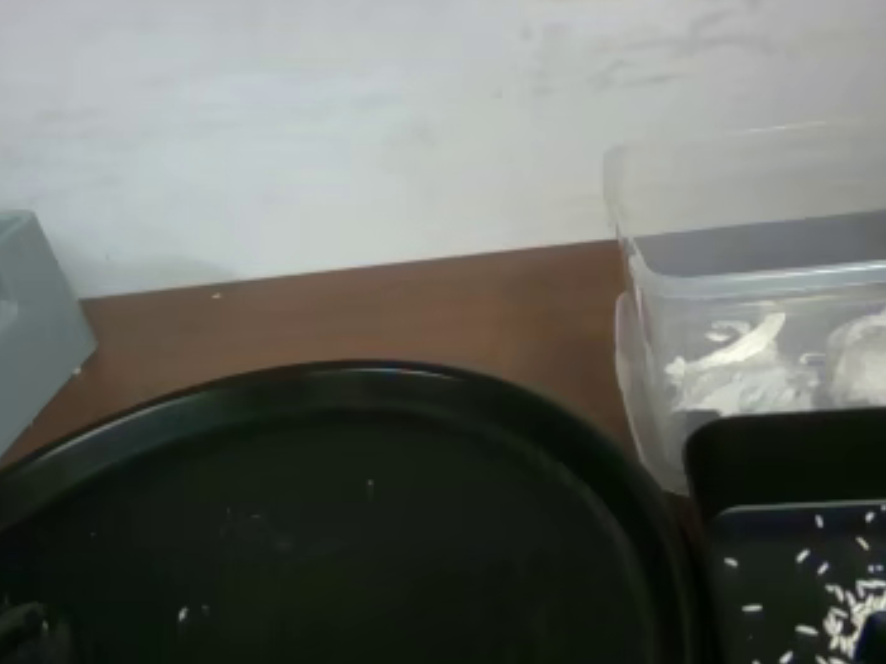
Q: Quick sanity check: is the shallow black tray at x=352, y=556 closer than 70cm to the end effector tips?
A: yes
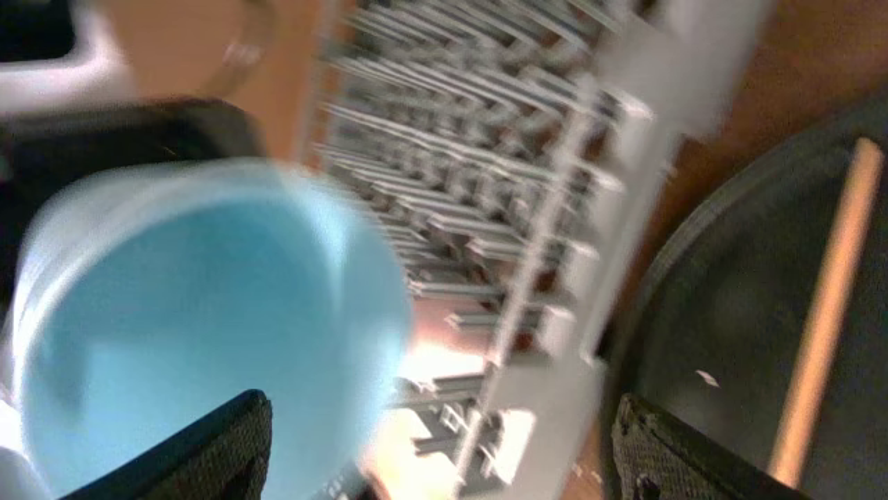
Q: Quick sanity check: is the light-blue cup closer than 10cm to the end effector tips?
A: yes
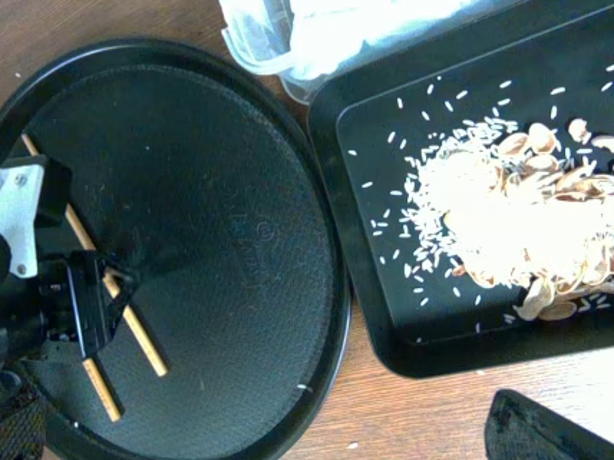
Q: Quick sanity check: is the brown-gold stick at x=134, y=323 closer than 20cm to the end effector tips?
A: no
